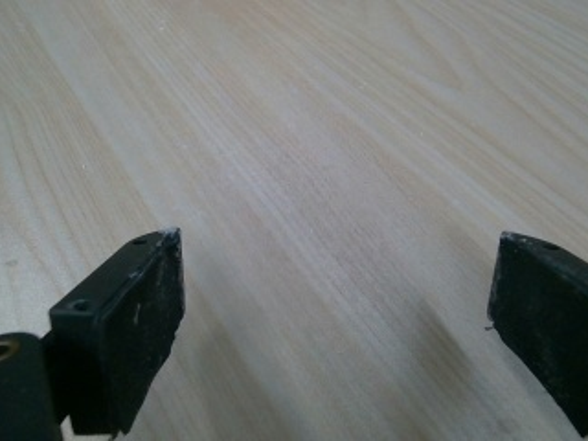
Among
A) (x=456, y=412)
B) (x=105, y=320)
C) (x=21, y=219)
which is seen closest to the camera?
(x=105, y=320)

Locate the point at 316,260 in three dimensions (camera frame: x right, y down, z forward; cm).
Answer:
(0.7, 1.2, 12.5)

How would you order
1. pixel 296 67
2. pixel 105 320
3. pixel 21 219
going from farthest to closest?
1. pixel 296 67
2. pixel 21 219
3. pixel 105 320

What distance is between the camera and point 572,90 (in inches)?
6.59

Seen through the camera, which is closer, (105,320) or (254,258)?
(105,320)

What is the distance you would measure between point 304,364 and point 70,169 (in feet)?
0.332

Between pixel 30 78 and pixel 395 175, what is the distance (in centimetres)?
14.6

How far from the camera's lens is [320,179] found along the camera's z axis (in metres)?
0.140

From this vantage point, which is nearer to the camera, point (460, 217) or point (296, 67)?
point (460, 217)

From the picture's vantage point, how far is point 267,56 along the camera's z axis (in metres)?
0.169

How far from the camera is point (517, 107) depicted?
0.161m

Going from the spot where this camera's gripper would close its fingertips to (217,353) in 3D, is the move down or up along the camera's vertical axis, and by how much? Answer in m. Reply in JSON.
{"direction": "down", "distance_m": 0.030}

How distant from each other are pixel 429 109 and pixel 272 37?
0.243ft

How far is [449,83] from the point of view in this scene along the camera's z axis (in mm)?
166

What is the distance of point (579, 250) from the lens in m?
0.131

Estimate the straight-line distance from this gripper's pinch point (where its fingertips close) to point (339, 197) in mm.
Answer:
29

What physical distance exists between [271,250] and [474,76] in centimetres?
11.8

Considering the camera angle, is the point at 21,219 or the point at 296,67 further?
the point at 296,67

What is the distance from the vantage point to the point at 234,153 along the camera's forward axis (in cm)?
14.3

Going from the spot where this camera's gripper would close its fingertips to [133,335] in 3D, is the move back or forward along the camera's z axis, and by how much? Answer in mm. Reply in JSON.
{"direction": "back", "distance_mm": 43}

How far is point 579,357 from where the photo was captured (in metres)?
0.069

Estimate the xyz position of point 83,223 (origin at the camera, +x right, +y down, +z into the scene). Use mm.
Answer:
(-67, 1, 127)

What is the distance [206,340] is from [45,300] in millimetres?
49

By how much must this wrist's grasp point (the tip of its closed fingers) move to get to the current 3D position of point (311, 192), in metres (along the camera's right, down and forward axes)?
(-0.004, -0.016, 0.025)

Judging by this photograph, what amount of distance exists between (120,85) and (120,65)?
0.012 meters

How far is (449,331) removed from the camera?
0.381 ft

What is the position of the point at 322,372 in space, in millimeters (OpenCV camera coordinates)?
(8, 42, 109)
